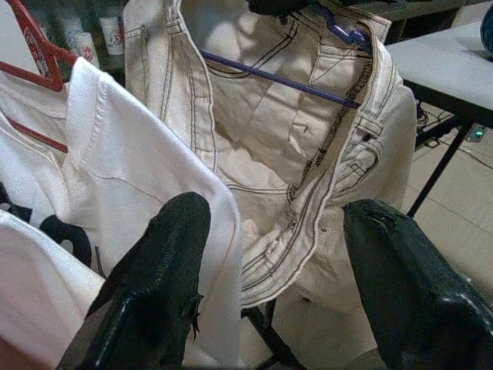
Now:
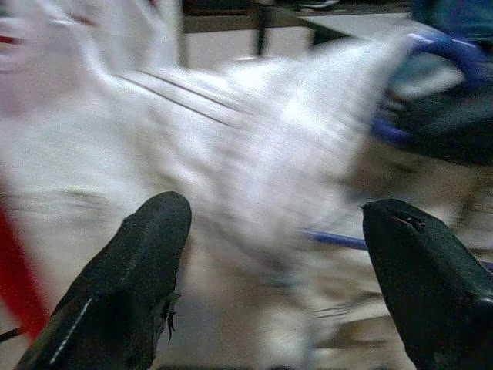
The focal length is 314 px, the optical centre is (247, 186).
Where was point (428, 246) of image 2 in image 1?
on the gripper
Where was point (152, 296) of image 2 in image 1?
on the gripper
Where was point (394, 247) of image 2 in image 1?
on the gripper
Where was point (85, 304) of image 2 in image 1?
on the gripper
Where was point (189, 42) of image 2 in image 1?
hidden
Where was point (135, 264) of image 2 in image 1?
on the gripper
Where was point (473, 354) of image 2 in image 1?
on the gripper
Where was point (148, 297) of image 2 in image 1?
on the gripper
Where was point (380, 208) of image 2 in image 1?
on the gripper
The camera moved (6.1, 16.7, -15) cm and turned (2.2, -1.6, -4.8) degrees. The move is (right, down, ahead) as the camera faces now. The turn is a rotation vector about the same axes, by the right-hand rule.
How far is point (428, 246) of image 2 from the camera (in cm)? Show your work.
In image 1: it moves with the camera, so can't triangulate
Estimated depth ≈ 7.0 cm
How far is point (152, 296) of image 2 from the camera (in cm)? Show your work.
In image 1: it moves with the camera, so can't triangulate
Estimated depth ≈ 7.0 cm
